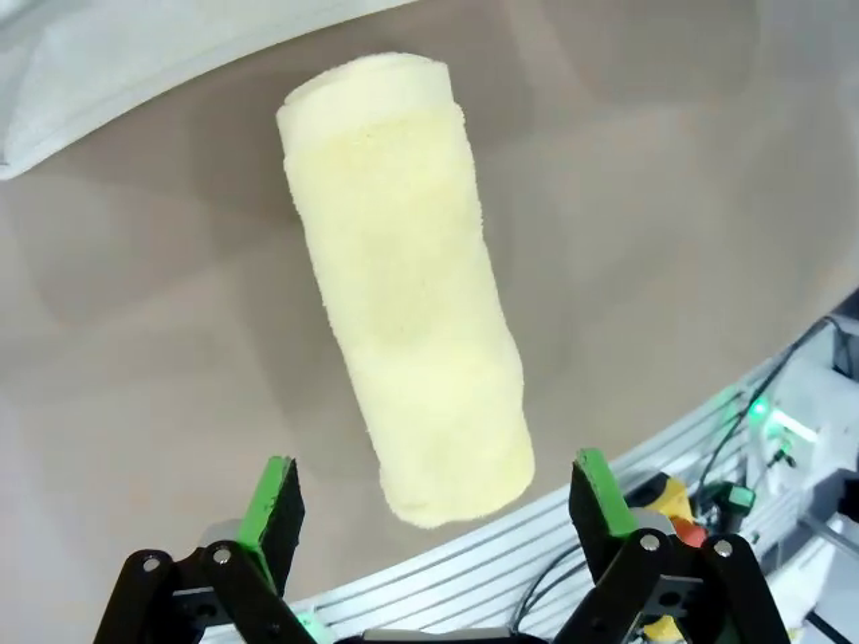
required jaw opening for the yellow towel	71 mm
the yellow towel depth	191 mm
